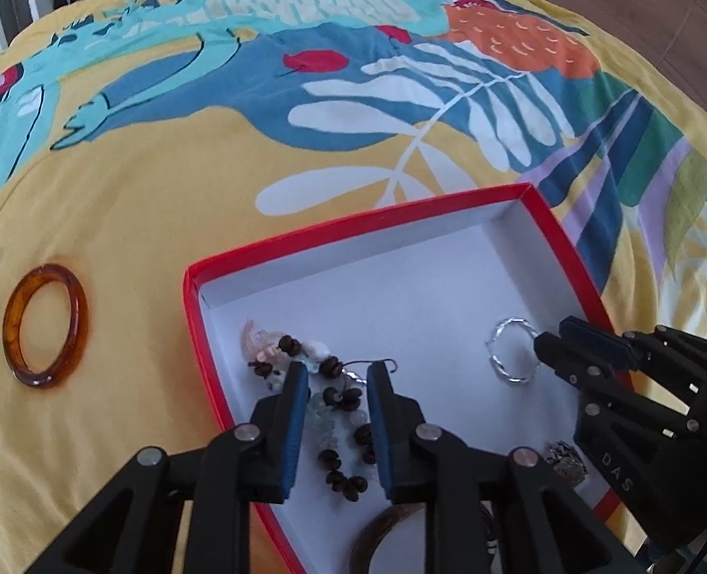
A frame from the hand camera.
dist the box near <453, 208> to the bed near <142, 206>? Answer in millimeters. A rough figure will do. roughly 180 mm
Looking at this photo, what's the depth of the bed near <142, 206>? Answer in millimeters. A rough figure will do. roughly 159 mm
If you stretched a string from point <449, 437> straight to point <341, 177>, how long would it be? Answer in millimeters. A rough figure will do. roughly 162 mm
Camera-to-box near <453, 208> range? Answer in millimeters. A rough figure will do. roughly 168 mm
